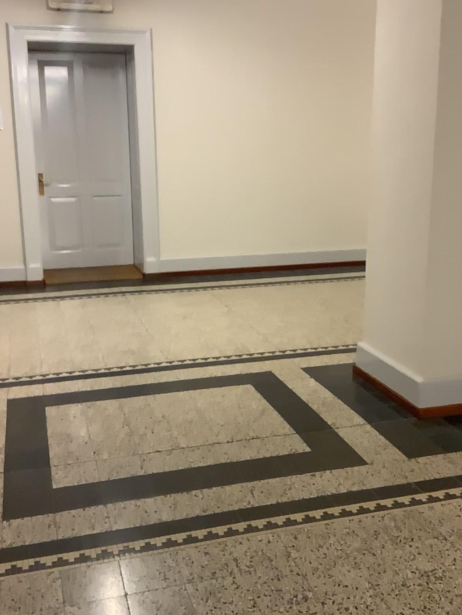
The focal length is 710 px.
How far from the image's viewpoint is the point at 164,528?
275 cm

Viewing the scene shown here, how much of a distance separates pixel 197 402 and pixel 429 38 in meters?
2.27

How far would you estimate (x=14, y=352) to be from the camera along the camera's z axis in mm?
4848

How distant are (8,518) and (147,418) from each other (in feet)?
3.49

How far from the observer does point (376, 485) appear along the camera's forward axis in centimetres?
305

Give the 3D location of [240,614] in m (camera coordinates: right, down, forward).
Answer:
(0.03, 0.97, 2.27)

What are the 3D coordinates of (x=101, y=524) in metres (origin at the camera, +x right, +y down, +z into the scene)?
(-0.50, 0.84, 2.78)

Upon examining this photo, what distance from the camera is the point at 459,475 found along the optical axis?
3140 millimetres

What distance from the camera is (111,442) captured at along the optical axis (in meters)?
3.49

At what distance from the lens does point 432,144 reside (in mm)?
3515

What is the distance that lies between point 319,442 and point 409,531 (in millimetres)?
819

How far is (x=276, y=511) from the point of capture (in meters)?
2.86

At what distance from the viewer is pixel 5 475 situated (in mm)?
3157

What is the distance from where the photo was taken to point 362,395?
4.07m

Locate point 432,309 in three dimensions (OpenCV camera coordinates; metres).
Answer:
(1.05, 0.01, 3.66)
